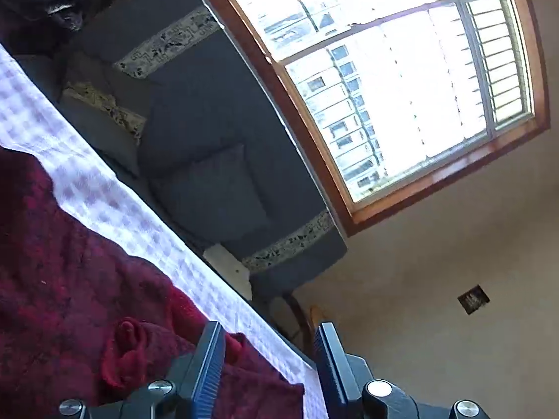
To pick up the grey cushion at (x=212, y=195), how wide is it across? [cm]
The grey cushion at (x=212, y=195) measures 32.0 centimeters across.
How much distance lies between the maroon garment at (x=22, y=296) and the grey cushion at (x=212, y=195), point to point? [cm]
Taking depth into account, the maroon garment at (x=22, y=296) and the grey cushion at (x=212, y=195) are 94.3 centimeters apart.
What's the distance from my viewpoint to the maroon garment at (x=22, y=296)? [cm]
The distance between the camera and the maroon garment at (x=22, y=296) comes out to 15.4 centimeters.
